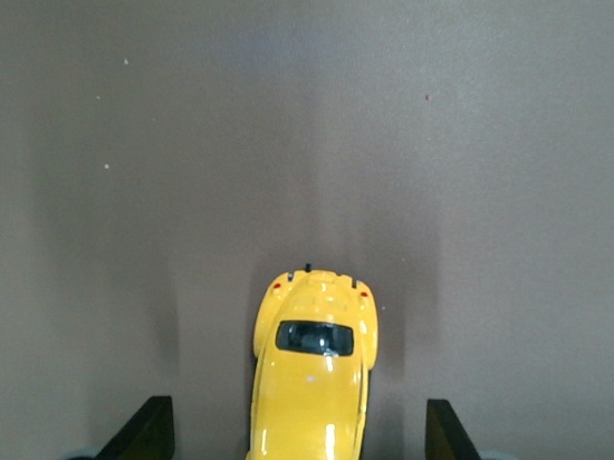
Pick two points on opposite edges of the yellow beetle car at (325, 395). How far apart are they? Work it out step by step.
Actual span ≈ 3.8 cm
Opposite edges: (254, 389), (366, 400)
Apparent span = √((366 - 254)² + (400 - 389)²) = 113 px
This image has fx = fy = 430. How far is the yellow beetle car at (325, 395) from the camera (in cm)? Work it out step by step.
Distance = focal length · actual span / apparent span = 430 · 3.8 / 113 = 14.5 cm
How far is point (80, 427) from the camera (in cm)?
17.6
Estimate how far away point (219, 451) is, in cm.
17.6
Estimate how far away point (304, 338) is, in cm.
14.4
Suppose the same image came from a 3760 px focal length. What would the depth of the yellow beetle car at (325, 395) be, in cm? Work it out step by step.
Distance = focal length · actual span / apparent span = 3760 · 3.8 / 113 = 126.4 cm
